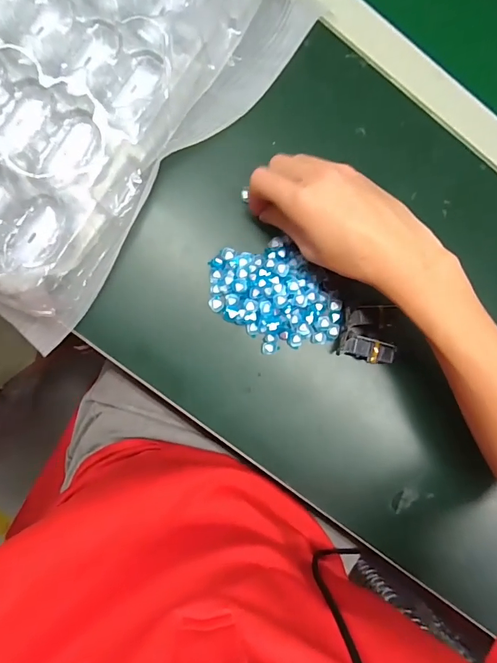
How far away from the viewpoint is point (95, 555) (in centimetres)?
29.4

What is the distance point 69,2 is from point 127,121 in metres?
0.097

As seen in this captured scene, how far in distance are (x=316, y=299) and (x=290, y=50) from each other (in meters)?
0.215

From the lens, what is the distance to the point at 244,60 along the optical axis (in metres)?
0.346

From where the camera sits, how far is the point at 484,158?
14.69 inches

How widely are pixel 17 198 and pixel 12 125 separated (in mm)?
54

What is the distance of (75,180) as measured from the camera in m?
0.303

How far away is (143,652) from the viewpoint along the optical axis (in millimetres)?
216

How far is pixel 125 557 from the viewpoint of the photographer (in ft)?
1.007

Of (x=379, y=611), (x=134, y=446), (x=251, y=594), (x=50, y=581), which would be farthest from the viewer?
(x=134, y=446)

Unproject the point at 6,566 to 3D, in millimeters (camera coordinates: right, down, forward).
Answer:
(-135, 131, 244)

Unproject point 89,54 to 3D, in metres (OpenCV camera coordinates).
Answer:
(-0.118, -0.207, 0.301)

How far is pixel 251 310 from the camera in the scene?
13.56 inches

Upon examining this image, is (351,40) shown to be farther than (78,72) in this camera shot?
Yes

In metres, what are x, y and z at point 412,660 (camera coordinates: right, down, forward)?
(0.101, 0.201, 0.262)

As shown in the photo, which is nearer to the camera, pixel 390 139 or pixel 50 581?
pixel 50 581

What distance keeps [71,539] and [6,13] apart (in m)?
0.376

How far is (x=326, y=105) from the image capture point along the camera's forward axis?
359mm

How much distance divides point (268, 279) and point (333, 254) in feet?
0.249

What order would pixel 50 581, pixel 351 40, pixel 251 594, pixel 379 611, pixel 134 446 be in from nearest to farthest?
pixel 50 581
pixel 251 594
pixel 379 611
pixel 351 40
pixel 134 446

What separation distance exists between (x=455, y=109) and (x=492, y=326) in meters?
0.222

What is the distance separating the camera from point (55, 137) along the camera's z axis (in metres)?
0.301

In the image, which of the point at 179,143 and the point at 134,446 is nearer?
the point at 179,143
